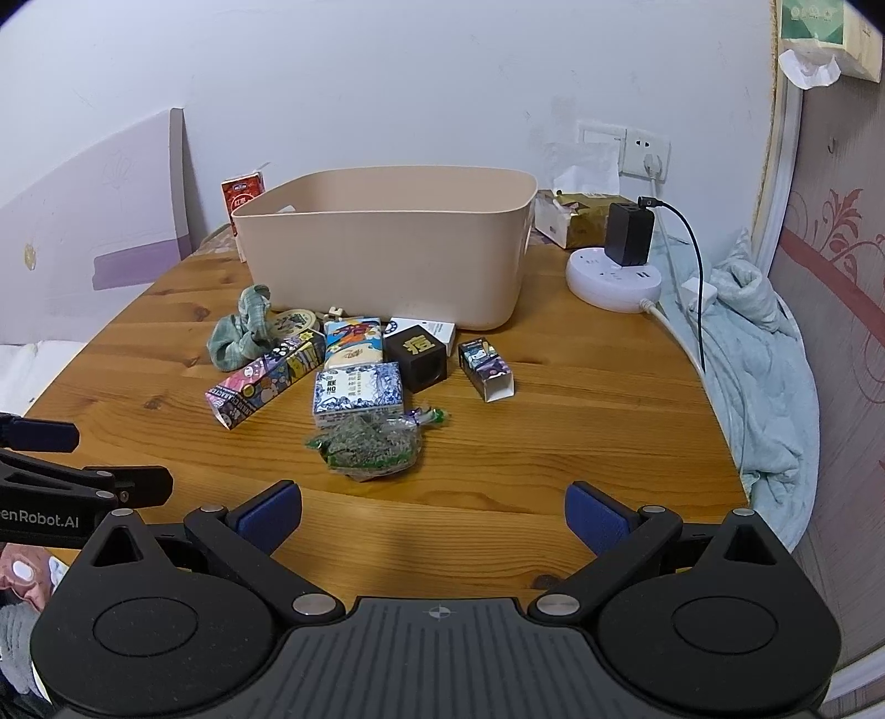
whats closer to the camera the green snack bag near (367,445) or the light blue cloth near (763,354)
The green snack bag
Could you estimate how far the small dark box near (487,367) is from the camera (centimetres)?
30.3 centimetres
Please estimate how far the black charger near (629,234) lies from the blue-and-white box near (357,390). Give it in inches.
13.1 inches
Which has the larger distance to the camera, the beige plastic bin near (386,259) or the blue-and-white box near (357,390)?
The beige plastic bin
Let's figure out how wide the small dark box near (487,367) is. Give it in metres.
0.030 metres
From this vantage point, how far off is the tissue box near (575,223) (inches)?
20.0 inches
